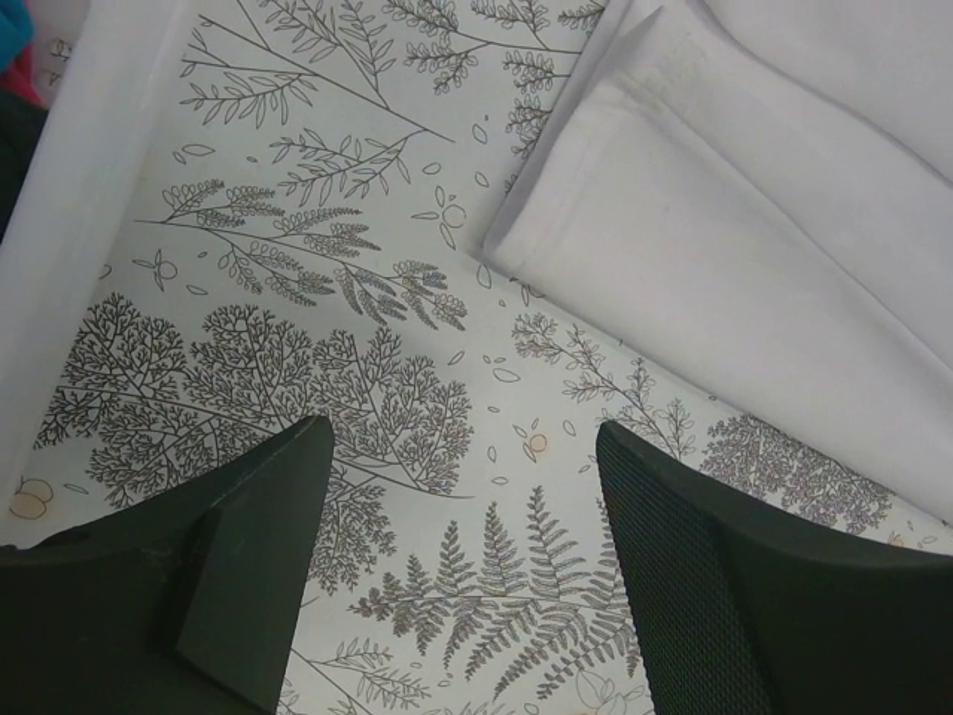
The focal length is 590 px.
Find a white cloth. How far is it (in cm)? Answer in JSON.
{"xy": [722, 219], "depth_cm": 23.1}
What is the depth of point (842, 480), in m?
0.28
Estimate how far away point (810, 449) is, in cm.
26.8
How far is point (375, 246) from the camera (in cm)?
20.2
